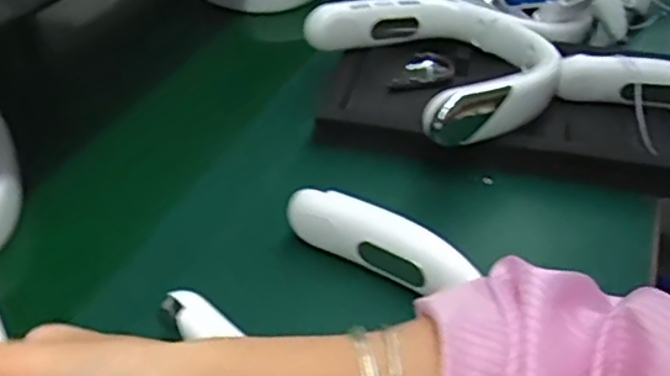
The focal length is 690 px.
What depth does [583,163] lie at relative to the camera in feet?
2.042

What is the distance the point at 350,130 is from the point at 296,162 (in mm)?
64

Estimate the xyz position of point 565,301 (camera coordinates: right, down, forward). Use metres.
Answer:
(0.106, 0.052, 0.322)

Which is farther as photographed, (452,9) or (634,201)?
(452,9)

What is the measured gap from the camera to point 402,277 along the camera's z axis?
1.686ft

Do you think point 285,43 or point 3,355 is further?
point 285,43

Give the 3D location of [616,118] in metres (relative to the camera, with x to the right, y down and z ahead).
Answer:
(0.263, -0.064, 0.663)

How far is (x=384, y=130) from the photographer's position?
2.139 feet

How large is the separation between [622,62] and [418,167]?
0.737 ft

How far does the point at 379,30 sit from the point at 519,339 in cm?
51.2

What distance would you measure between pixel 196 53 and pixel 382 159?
0.411m

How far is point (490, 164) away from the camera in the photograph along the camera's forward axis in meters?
0.635

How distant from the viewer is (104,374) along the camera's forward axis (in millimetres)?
263

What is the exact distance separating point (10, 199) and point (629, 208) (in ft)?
1.771

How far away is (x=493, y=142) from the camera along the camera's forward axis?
2.066 ft

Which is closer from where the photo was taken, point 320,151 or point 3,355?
point 3,355

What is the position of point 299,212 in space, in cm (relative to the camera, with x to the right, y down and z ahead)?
(-2.8, 1.9, 54.3)

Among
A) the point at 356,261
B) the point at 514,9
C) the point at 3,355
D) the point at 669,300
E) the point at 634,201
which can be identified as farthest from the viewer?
the point at 514,9

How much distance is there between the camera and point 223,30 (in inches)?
36.87

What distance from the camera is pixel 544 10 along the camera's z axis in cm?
81.9

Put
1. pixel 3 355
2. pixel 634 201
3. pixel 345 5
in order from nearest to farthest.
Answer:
pixel 3 355
pixel 634 201
pixel 345 5

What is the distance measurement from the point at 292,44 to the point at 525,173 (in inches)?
14.34

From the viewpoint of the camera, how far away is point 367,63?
0.777 m
